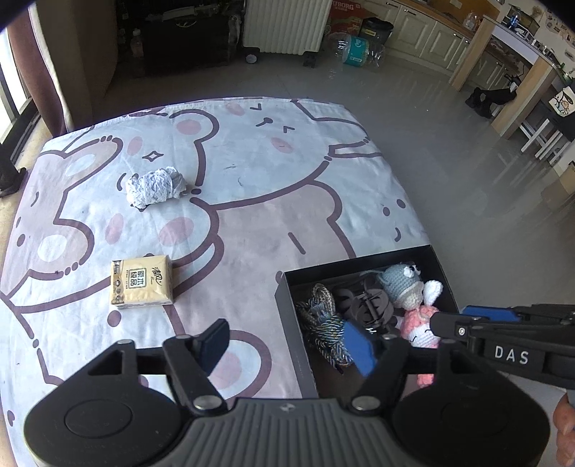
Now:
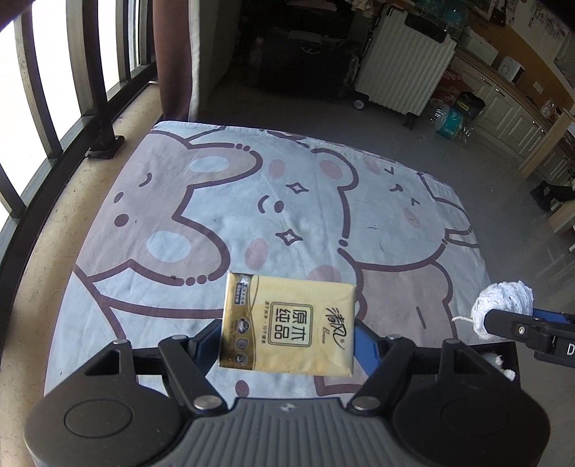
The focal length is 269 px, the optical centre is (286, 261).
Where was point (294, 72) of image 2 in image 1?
[176, 49]
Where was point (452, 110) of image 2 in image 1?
[356, 38]
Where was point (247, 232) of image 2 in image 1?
[107, 212]
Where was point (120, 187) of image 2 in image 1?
[19, 213]
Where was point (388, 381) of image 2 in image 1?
on the gripper
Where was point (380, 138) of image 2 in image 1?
[276, 83]
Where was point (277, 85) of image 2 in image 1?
[164, 67]
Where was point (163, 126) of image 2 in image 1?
[47, 147]
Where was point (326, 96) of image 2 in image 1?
[215, 61]
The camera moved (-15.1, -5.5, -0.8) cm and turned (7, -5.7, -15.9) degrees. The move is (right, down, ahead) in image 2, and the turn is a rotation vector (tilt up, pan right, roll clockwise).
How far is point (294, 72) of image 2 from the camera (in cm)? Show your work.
Same point in image 1: (176, 49)
Lens distortion: too large to triangulate
Estimated depth ≈ 86.6 cm
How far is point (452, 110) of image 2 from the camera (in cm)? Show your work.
Same point in image 1: (356, 38)
Lens distortion: too large to triangulate
Estimated depth ≈ 104.2 cm
